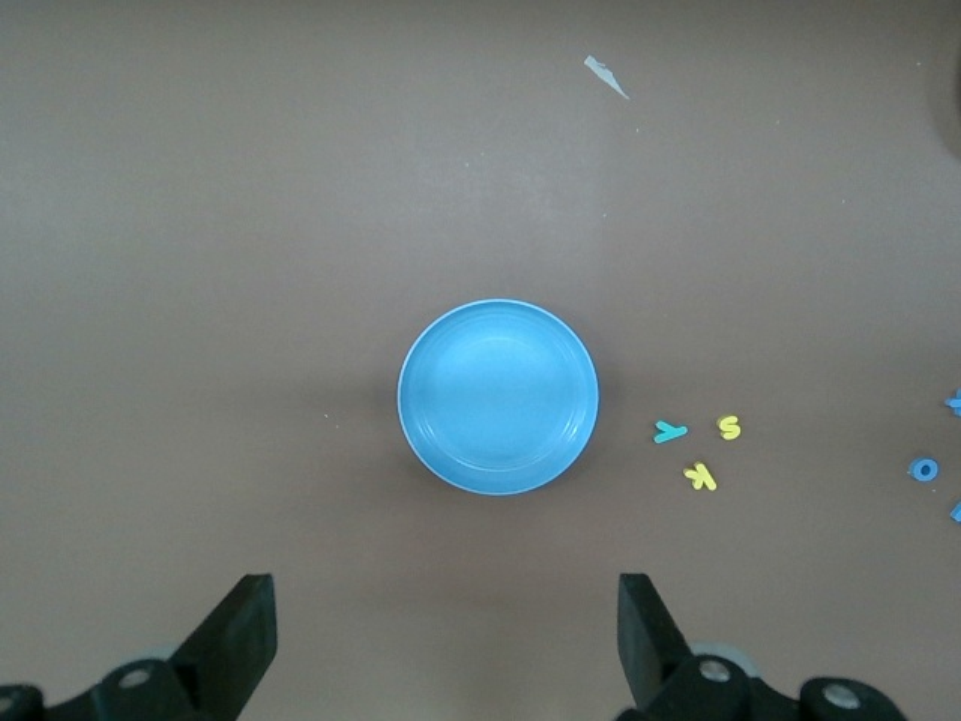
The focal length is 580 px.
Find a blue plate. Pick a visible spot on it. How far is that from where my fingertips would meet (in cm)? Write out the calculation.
Where the fingertips would meet: pixel (448, 587), depth ~ 16.4 cm
Blue plate: pixel (499, 379), depth ~ 59.1 cm
Ahead = object depth - fingertip depth = 59.1 - 16.4 = 42.7 cm
Right of the fingertips ~ 2.5 cm
Down from the fingertips ~ -5.0 cm
Straight-line distance = sqrt(ahead**2 + right**2 + down**2) = sqrt(42.7**2 + 2.5**2 + (-5.0)**2) = 43.1 cm
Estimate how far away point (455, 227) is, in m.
0.571
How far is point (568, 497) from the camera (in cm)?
61.6
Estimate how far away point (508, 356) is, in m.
0.587
